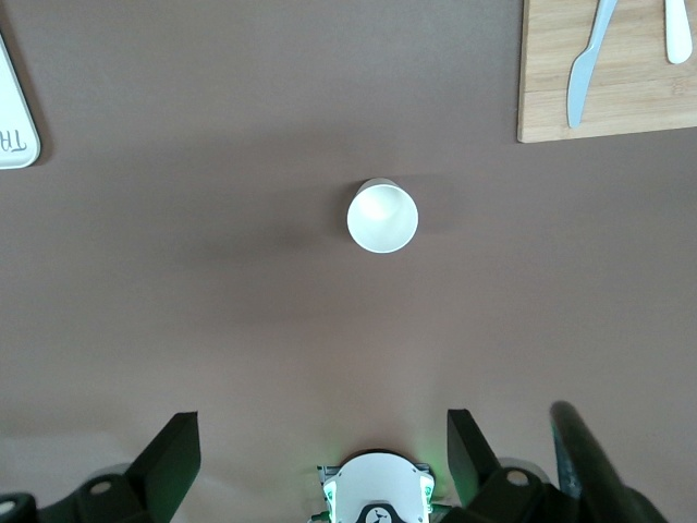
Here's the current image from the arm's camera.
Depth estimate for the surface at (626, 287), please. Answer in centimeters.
57.0 cm

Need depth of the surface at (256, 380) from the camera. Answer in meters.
0.639 m

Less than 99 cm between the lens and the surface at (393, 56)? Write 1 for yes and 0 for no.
1

